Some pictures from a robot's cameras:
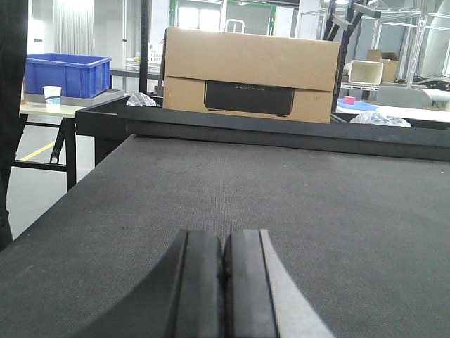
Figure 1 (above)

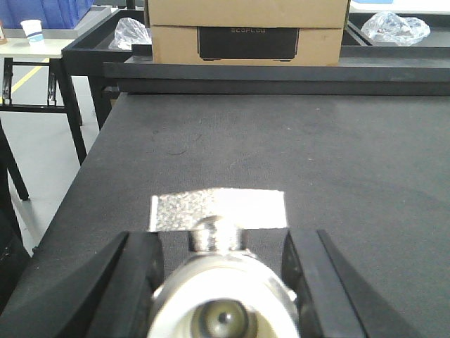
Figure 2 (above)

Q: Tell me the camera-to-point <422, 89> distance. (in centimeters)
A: 89.3cm
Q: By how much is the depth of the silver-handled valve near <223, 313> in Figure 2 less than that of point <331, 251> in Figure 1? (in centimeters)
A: 34.8cm
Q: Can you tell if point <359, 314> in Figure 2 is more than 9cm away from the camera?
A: no
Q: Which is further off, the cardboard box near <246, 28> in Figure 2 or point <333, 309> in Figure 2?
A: the cardboard box near <246, 28> in Figure 2
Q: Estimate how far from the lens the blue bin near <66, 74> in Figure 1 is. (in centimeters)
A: 139.6cm
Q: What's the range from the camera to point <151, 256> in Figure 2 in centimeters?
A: 9.8cm
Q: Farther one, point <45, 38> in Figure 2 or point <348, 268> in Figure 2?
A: point <45, 38> in Figure 2
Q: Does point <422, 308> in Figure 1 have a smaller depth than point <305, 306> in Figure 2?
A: no
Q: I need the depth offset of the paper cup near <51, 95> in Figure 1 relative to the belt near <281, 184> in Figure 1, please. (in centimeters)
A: 68.9cm
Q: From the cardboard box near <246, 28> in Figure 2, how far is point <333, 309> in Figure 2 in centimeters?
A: 81.1cm
